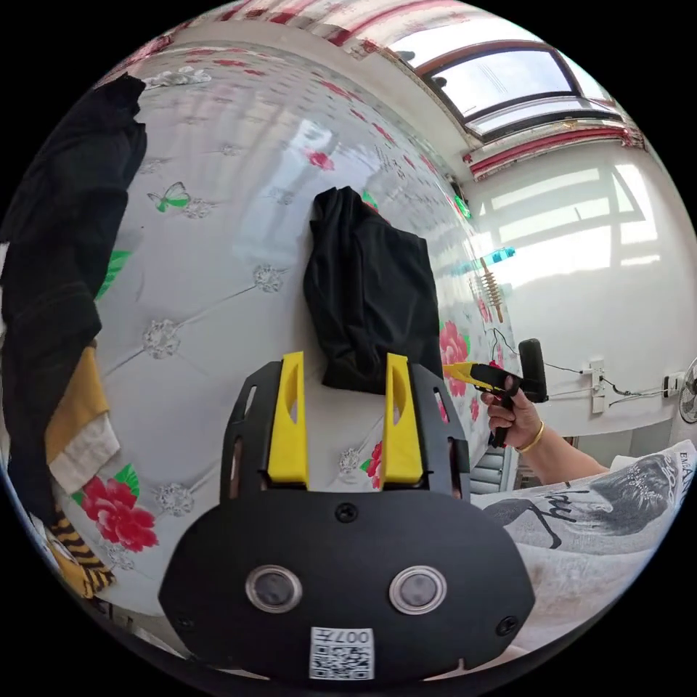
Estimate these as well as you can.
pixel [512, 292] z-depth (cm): 100
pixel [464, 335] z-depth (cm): 52
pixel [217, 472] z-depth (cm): 12
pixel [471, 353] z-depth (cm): 54
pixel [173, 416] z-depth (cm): 11
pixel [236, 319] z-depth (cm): 15
